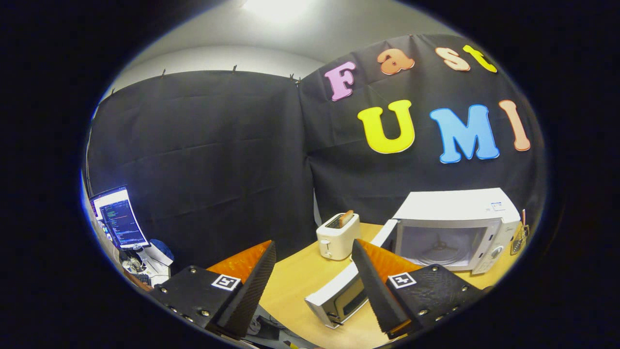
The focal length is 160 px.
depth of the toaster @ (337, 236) 0.537 metres.
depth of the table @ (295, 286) 0.442 metres.
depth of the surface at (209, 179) 0.709 metres.
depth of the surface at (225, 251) 0.725 metres.
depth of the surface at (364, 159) 0.887 metres.
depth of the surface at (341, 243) 0.541 metres.
